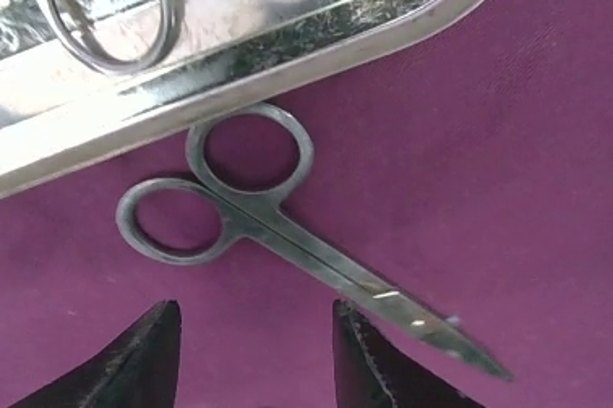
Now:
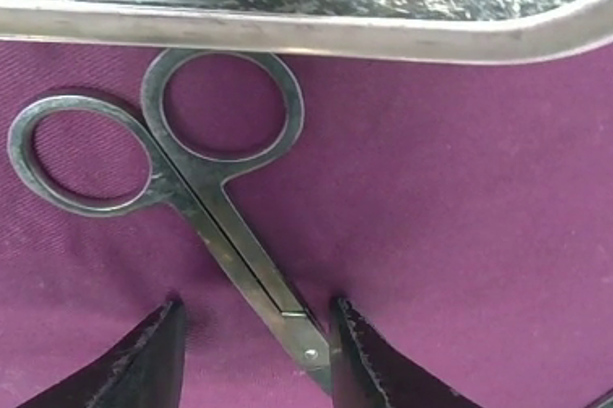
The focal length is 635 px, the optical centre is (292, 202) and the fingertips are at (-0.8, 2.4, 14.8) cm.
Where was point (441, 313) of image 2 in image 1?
[516, 248]
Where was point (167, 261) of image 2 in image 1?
[268, 279]
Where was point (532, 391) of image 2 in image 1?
out of view
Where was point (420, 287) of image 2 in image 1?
[481, 231]
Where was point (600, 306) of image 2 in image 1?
out of view
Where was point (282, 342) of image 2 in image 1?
[392, 316]
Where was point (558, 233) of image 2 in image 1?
[581, 143]
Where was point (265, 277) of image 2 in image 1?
[348, 271]
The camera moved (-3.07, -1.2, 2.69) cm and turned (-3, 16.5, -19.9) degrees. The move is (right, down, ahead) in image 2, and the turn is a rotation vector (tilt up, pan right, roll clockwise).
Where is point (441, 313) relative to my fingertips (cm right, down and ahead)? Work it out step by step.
Match in image 1: (516, 248)
Lens distortion: small
Corrected for the turn = (516, 248) rotated by (3, -16.5, 19.9) degrees = (306, 252)
Shift in x = 306 − 441 = -135 px
Pixels from centre = 306 − 292 = 14 px
Depth = (focal length × move right − pixels from centre × move ahead) ÷ shift = (635 × (-3.07) − 14 × 2.69) ÷ (-135) = (-1949.45 − 37.66) ÷ (-135) = -1987.11 ÷ (-135) = 14.7 cm
Right of the camera = (x − centre x) × depth ÷ focal length = (441 − 292) × 14.7 ÷ 635 = 3.4 cm
Down from the camera = (y − centre y) × depth ÷ focal length = (313 − 202) × 14.7 ÷ 635 = 2.6 cm
From the fingertips = (right, down, depth) − fingertips = (3.4, 2.6, 14.7) − (-0.8, 2.4, 14.8) = (4.2, 0.2, -0.1) cm
Between the fingers? maybe
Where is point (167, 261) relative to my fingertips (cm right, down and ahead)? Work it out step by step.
Match in image 1: (268, 279)
Lens distortion: small
Corrected for the turn = (268, 279) rotated by (3, -16.5, 19.9) degrees = (61, 203)
Shift in x = 61 − 167 = -106 px
Pixels from centre = 61 − 292 = -231 px
Depth = (focal length × move right − pixels from centre × move ahead) ÷ shift = (635 × (-3.07) − (-231) × 2.69) ÷ (-106) = (-1949.45 − (-621.39)) ÷ (-106) = -1328.06 ÷ (-106) = 12.5 cm
Right of the camera = (x − centre x) × depth ÷ focal length = (167 − 292) × 12.5 ÷ 635 = -2.5 cm
Down from the camera = (y − centre y) × depth ÷ focal length = (261 − 202) × 12.5 ÷ 635 = 1.2 cm
From the fingertips = (right, down, depth) − fingertips = (-2.5, 1.2, 12.5) − (-0.8, 2.4, 14.8) = (-1.7, -1.2, -2.3) cm
Between the fingers? no
